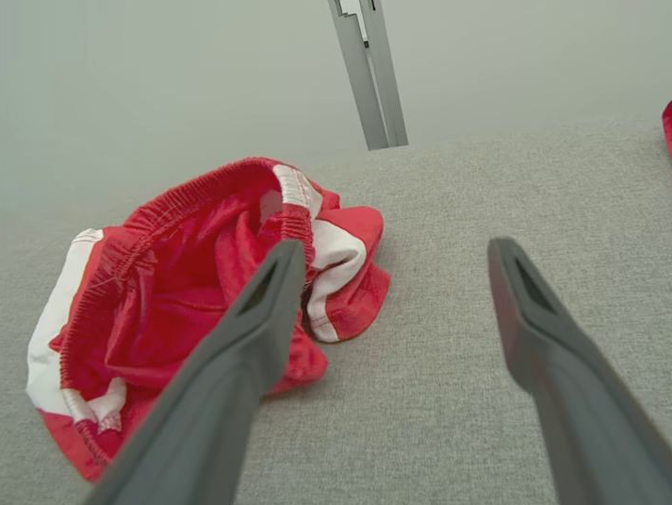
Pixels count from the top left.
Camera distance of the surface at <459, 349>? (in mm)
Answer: 239
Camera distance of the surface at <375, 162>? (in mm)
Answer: 456
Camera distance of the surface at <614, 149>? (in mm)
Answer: 354
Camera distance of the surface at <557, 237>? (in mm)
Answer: 282
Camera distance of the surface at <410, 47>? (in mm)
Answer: 701
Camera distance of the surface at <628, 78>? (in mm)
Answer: 648
